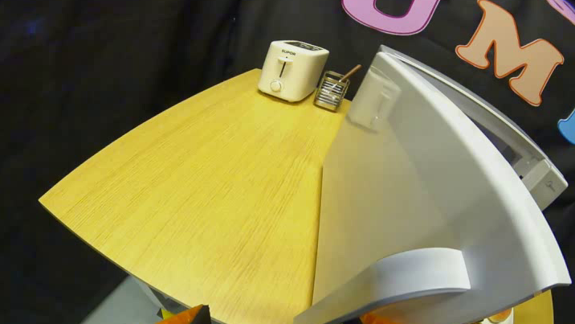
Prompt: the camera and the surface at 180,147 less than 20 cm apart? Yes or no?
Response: No

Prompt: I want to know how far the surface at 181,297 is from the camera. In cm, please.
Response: The range from the camera to the surface at 181,297 is 21.1 cm.

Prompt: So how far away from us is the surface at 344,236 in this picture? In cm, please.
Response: The z-distance from the camera to the surface at 344,236 is 23.7 cm.

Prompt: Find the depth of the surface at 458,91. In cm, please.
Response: The range from the camera to the surface at 458,91 is 29.9 cm.

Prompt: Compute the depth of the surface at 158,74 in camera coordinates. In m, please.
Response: The distance between the lens and the surface at 158,74 is 0.571 m.

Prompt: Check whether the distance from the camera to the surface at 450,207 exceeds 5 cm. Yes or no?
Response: Yes

